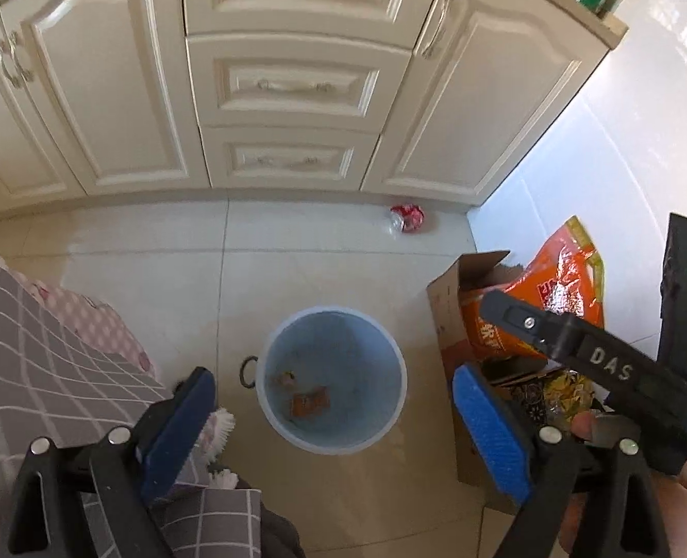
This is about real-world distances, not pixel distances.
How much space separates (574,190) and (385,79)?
491mm

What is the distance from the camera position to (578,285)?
0.54 m

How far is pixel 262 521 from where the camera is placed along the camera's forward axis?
21.9 cm

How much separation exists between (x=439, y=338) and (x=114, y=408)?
789 millimetres

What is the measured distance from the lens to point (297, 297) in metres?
0.81

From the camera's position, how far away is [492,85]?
0.52 meters

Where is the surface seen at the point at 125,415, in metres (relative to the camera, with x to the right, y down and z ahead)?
(-0.148, 0.093, 0.164)

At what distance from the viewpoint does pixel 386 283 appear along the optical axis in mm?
879

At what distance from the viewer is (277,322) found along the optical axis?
30.42 inches

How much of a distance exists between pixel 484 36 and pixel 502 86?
5.51 inches

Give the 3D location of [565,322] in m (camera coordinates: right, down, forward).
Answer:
(0.101, 0.019, 0.117)

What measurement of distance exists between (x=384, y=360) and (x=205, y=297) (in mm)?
478

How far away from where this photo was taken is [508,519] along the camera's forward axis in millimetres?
641

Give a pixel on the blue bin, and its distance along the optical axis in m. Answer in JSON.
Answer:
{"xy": [273, 421], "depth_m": 0.439}

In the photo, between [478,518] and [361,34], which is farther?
[478,518]

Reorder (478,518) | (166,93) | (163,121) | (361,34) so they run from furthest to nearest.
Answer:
(478,518), (163,121), (166,93), (361,34)

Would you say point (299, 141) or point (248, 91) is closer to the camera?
point (248, 91)

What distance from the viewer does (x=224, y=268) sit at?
0.80 meters
